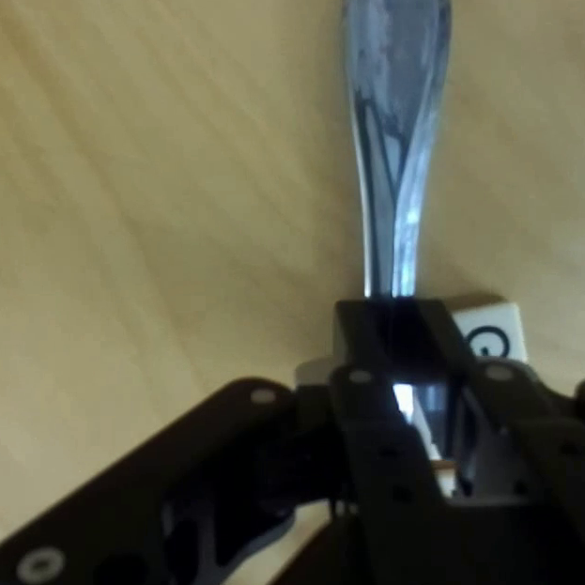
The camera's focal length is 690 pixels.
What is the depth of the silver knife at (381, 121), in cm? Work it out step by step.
True size: about 1.9 cm
Opposite edges: (351, 121), (438, 121)
Apparent size = 438 - 351 = 87 px
Depth = focal length * true size / apparent size = 690 * 1.9 / 87 = 15.1 cm
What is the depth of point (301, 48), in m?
0.167
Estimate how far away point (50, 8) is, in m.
0.170
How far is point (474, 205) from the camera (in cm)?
16.9
